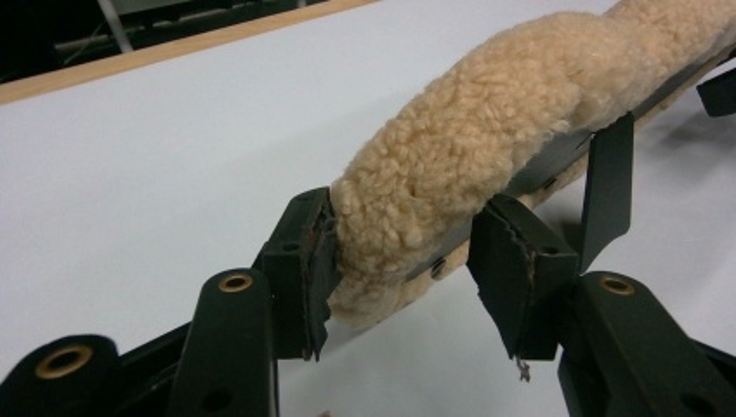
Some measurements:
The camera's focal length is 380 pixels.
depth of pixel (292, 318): 3 inches
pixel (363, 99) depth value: 12 inches
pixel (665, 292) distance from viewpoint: 7 inches
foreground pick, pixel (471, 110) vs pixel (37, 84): Pixel (471, 110)
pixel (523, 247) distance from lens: 3 inches
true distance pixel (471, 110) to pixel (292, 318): 2 inches
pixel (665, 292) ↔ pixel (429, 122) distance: 7 inches
